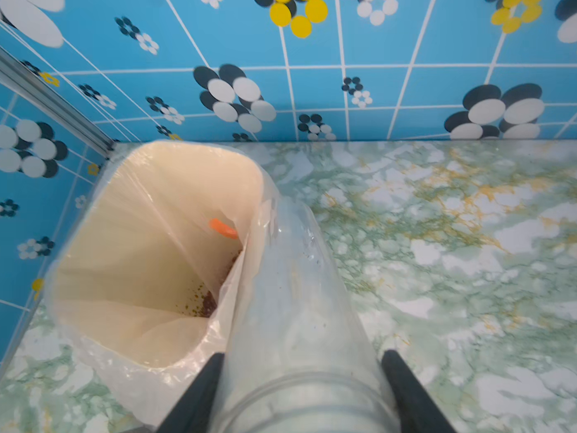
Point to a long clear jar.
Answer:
[293, 302]

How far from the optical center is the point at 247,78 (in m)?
0.535

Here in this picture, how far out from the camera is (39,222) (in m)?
0.684

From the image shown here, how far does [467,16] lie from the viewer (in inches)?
14.43

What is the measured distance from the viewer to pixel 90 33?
0.515 metres

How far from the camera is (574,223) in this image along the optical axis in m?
0.435

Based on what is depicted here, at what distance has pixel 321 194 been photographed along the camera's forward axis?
1.842ft

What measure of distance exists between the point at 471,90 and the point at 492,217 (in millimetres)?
205

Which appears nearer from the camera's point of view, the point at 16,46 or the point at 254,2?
the point at 254,2

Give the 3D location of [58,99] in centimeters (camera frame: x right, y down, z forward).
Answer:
(-57.4, -27.2, 69.7)

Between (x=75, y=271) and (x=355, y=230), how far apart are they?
0.417 meters

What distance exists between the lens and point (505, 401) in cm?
37.2

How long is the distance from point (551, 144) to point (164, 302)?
72.7cm

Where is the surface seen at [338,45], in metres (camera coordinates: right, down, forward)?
(0.081, -0.258, 0.440)

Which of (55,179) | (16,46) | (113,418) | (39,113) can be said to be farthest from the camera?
(55,179)

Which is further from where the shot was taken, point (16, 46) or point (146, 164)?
point (16, 46)

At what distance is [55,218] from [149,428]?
0.549m

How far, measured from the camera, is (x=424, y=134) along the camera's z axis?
0.566m
